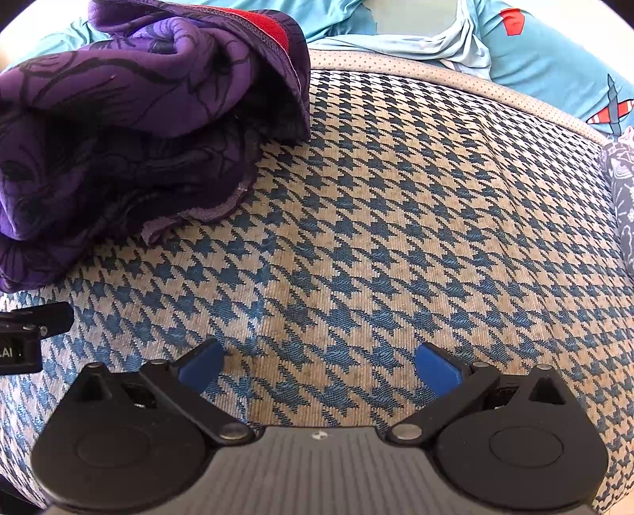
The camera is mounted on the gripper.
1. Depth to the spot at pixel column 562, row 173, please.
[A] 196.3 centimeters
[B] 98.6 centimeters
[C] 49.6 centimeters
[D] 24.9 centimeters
[D]
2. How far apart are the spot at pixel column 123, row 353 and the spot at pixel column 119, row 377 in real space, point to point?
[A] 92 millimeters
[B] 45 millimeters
[A]
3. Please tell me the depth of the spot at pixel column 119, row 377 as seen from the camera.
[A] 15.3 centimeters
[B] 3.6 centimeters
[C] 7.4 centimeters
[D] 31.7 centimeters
[C]
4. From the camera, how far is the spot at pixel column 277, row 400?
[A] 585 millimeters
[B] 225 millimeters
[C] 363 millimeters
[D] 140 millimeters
[D]
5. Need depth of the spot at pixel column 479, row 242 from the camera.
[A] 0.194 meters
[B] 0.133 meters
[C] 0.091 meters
[A]
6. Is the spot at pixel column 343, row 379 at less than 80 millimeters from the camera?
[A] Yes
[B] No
[B]
